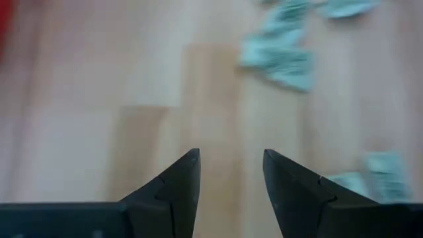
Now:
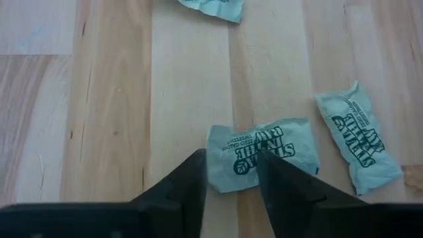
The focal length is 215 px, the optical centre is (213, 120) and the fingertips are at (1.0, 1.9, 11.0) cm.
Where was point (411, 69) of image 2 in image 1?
out of view
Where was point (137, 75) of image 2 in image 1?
[231, 128]
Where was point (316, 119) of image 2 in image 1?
[362, 172]
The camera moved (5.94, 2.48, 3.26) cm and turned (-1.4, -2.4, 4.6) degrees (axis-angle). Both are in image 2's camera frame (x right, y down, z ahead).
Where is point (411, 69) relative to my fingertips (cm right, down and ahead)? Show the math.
Match in image 1: out of view, so can't triangulate
Estimated depth ≈ 12.4 cm
Right of the camera ≈ 11.6 cm
Down from the camera ≈ -3.0 cm
Offset = (right, down, depth) − fingertips = (11.6, -3.0, 12.4) − (1.0, 1.9, 11.0) = (10.6, -4.9, 1.4) cm
Between the fingers? no
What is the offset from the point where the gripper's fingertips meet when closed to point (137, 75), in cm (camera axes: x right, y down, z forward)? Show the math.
Match in image 1: (231, 128)
Lens distortion: small
Without the rotation = (231, 128) rotated by (1.4, 2.4, -4.6) degrees = (240, 121)
Parallax in x = 240 − 137 = 103 px
Pixels from centre = 240 − 213 = 27 px
Depth = (focal length × move right − pixels from centre × move ahead) / parallax = (215 × 5.94 − 27 × 3.26) / 103 = (1277.1 − 88.02) / 103 = 1189.08 / 103 = 11.5 cm
Right of the camera = (x − centre x) × depth / focal length = (137 − 213) × 11.5 / 215 = -4.1 cm
Down from the camera = (y − centre y) × depth / focal length = (75 − 120) × 11.5 / 215 = -2.4 cm
Offset = (right, down, depth) − fingertips = (-4.1, -2.4, 11.5) − (1.0, 1.9, 11.0) = (-5.1, -4.3, 0.5) cm
Between the fingers? no
